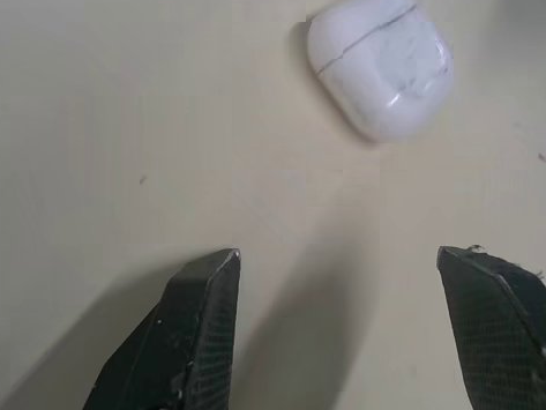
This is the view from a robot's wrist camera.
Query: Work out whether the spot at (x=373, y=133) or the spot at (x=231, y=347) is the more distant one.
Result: the spot at (x=373, y=133)
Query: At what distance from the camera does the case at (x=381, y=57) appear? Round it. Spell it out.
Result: thirteen centimetres
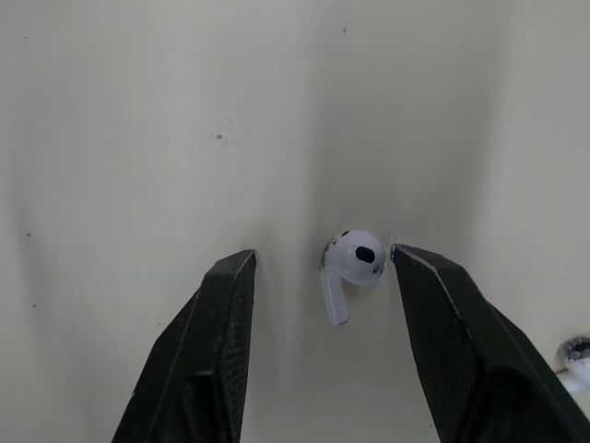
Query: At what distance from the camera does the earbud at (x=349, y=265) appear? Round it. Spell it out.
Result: ten centimetres
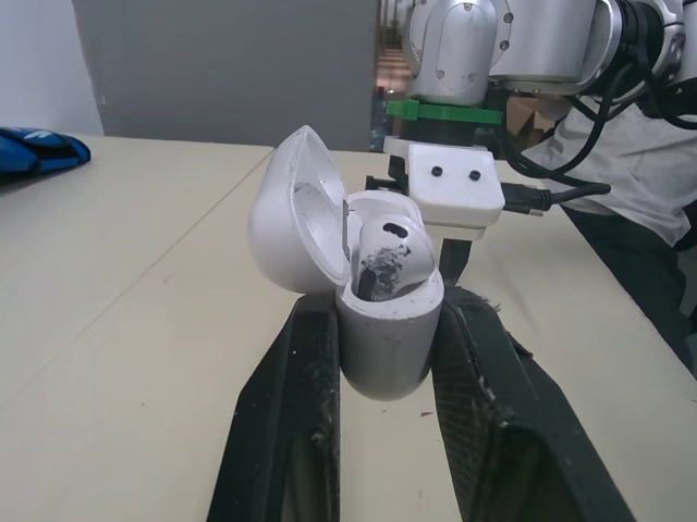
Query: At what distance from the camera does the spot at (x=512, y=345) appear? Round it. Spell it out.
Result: seven centimetres
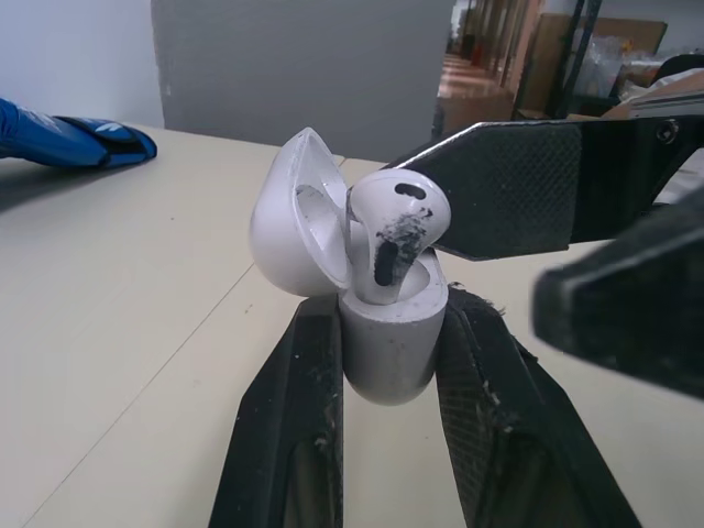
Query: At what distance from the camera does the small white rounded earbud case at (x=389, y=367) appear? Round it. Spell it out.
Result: eight centimetres
